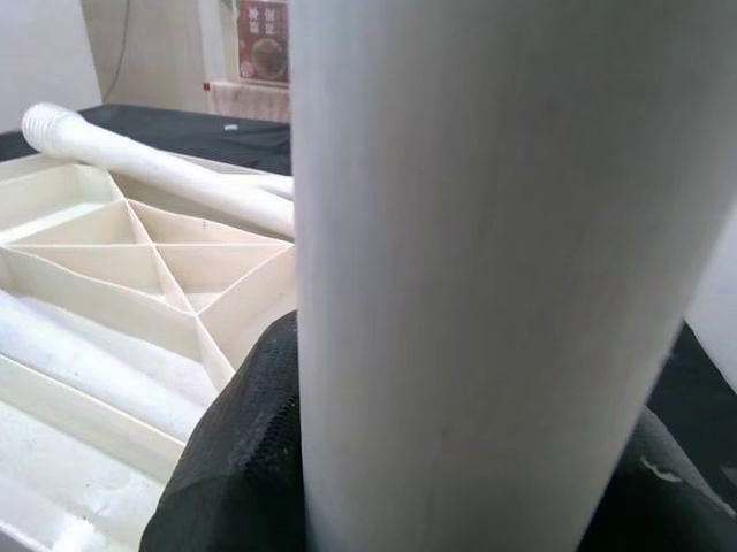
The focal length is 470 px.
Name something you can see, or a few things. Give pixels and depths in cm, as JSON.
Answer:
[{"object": "tube", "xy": [484, 289], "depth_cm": 4.5}]

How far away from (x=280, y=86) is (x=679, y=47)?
1.091 m

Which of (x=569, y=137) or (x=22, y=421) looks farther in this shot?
(x=22, y=421)

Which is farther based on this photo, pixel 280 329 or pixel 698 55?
pixel 280 329

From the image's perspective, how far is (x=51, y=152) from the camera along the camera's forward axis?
1.356 feet

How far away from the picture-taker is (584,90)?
37 mm

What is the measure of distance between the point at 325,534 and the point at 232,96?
111.7cm

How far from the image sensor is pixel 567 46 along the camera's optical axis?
0.118 feet

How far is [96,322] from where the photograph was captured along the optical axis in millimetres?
260

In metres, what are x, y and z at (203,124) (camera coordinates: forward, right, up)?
(0.799, -0.283, 0.250)

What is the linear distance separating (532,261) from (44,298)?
12.17 inches

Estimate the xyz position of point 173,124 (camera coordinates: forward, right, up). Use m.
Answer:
(0.787, -0.330, 0.246)

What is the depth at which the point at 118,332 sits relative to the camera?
253 millimetres

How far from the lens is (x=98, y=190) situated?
16.24 inches

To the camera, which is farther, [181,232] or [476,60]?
[181,232]

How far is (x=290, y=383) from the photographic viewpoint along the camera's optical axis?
0.205 ft

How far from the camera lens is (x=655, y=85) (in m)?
0.038

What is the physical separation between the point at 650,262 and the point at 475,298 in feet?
0.057
